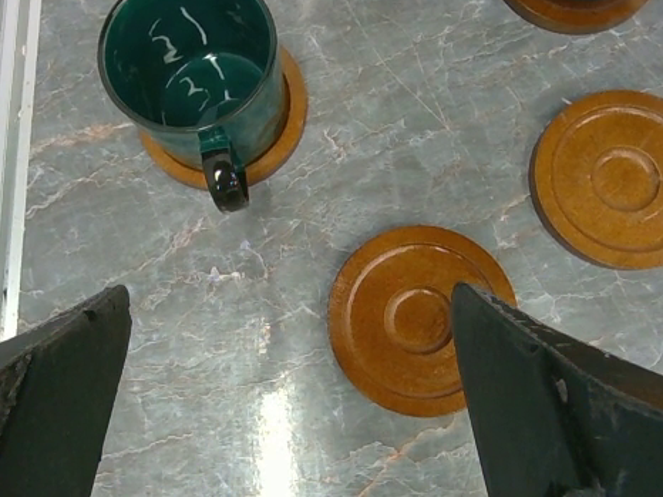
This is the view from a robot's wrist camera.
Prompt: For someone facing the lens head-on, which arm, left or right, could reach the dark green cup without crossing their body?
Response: right

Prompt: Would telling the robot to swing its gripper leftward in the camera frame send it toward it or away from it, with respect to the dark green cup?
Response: toward it

